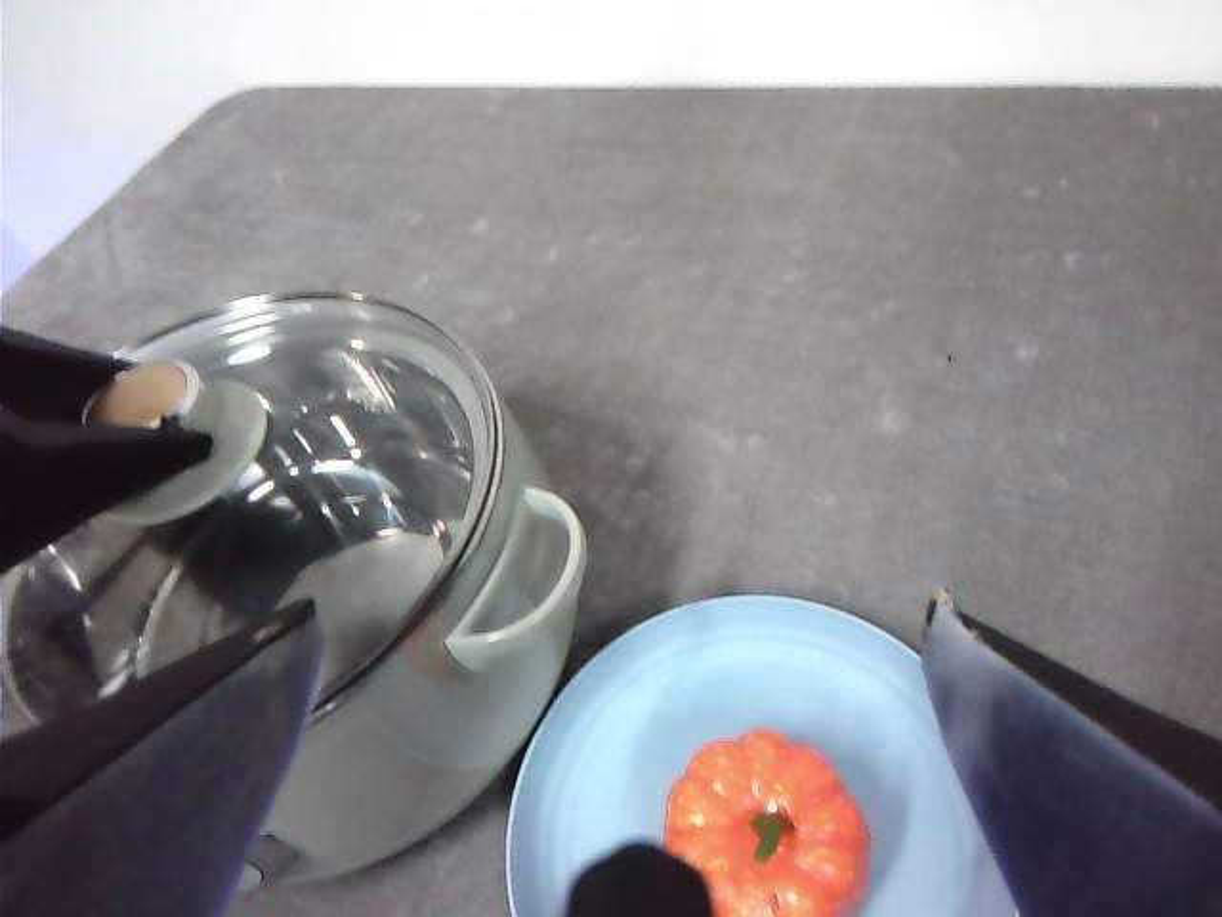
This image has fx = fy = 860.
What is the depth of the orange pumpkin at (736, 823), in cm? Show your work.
Real span ≈ 7.0 cm
Opposite edges: (667, 823), (863, 823)
Apparent span = 863 - 667 = 196 px
Depth = focal length × real span / apparent span = 860 × 7.0 / 196 = 30.7 cm
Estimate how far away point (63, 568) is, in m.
0.379
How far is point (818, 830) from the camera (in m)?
0.303
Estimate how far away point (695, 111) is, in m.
0.705
